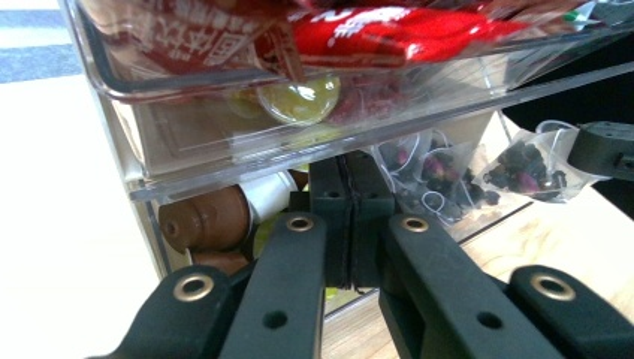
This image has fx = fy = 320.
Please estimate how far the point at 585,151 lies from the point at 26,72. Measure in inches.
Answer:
Best guess: 62.6 in.
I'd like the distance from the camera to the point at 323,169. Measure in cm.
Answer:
10.0 cm or so.
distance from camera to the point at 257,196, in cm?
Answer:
Its depth is about 18.8 cm.
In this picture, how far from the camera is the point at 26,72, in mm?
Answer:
The depth is 1161 mm.
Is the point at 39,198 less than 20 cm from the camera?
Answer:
no
